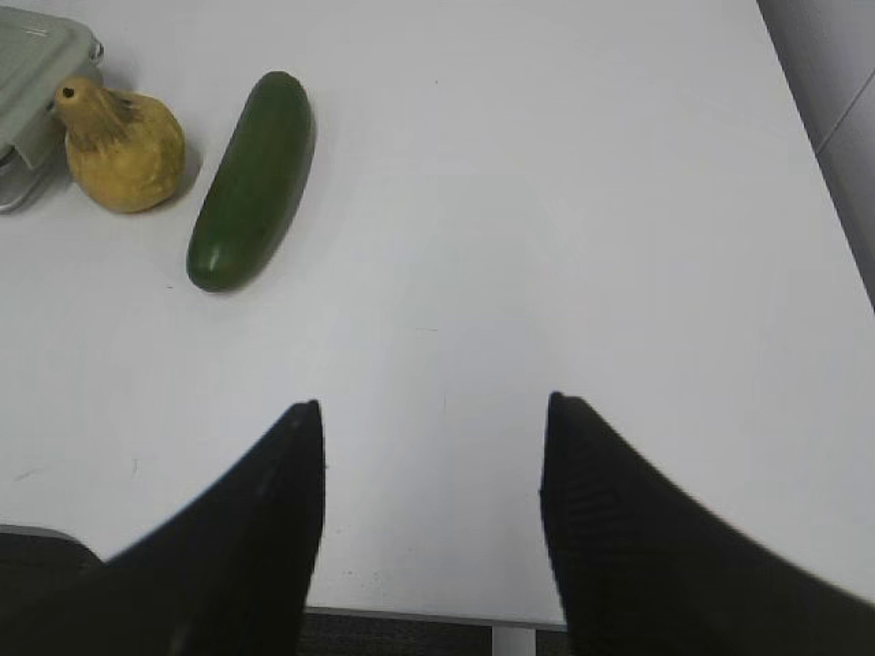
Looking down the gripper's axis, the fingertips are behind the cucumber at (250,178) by 30.4 cm.
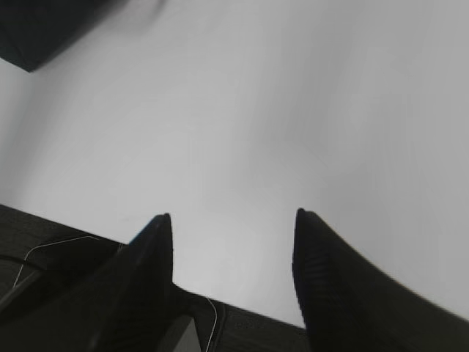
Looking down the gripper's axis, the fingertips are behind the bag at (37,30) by 28.0 cm.
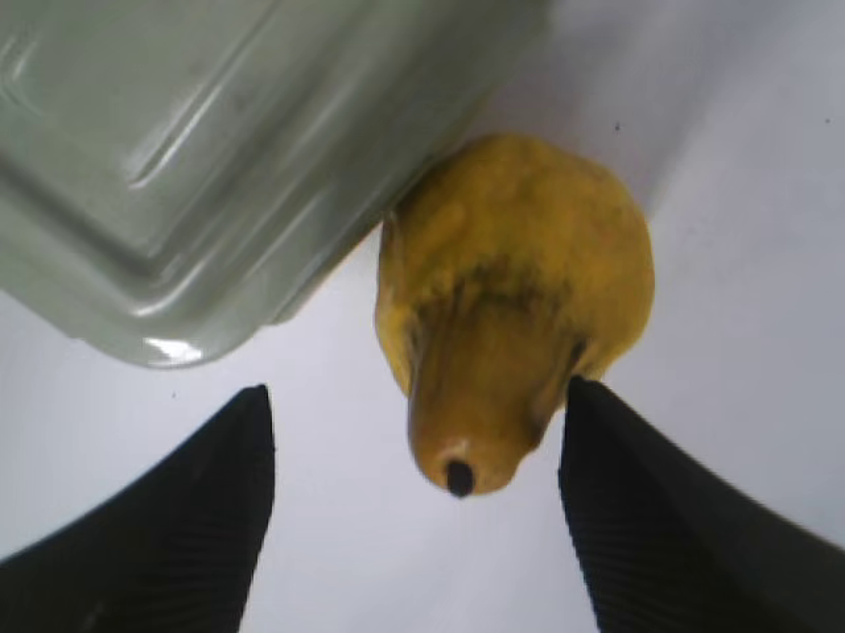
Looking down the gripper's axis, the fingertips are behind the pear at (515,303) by 1.4 cm.
